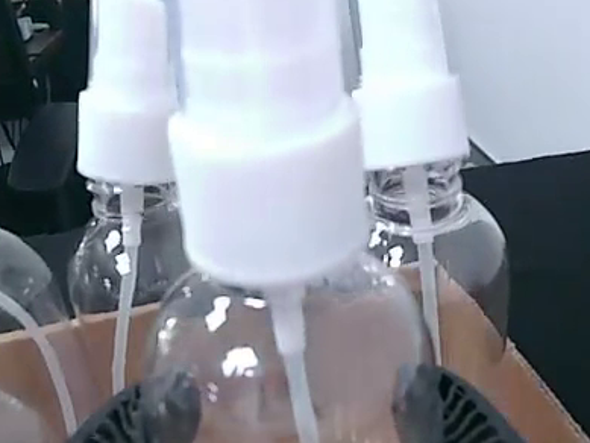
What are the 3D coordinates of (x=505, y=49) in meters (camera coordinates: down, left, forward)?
(-0.219, -0.269, 0.893)

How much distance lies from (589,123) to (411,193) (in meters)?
0.689

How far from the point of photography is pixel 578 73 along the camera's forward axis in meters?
0.761

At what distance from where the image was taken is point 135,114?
14.9 cm

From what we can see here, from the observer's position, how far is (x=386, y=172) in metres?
0.149

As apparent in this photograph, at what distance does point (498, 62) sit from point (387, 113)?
0.839 meters

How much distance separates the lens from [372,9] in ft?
0.460

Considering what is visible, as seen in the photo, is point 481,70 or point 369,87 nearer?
point 369,87

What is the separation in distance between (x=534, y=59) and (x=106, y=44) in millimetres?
778

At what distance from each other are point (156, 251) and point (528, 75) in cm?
78.1

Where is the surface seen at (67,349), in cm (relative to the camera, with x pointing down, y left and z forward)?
(3.4, 6.0, 18.1)

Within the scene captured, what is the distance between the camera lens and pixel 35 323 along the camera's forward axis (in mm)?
174

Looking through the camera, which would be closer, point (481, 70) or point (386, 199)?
point (386, 199)

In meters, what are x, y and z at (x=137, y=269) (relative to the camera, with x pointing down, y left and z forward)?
(0.012, 0.038, 0.166)

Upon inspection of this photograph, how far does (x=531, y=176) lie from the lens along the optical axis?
13.40 inches

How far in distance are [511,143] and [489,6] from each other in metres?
0.179

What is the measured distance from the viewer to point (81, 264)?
16.9 cm

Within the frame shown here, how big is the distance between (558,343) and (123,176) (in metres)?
0.165

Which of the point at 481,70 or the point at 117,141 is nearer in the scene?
the point at 117,141

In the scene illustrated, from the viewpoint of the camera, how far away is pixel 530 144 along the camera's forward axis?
2.924ft

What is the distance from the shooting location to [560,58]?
787 mm
